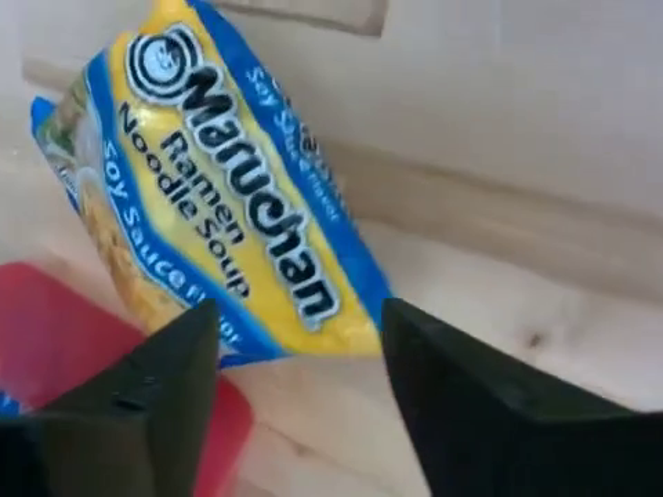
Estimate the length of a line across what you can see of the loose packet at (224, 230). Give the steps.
True span ~ 10.7 cm
Endpoints: (119, 39), (292, 353)
Apparent span = sqrt((292 - 119)**2 + (353 - 39)**2) = 359 px
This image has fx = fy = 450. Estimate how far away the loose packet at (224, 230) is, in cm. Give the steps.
Depth = focal length * true span / apparent span = 450 * 10.7 / 359 = 13.4 cm
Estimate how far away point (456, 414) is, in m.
0.07
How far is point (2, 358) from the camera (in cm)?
19.4
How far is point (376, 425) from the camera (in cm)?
18.7
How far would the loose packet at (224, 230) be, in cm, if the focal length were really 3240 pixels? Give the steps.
Depth = focal length * true span / apparent span = 3240 * 10.7 / 359 = 96.6 cm
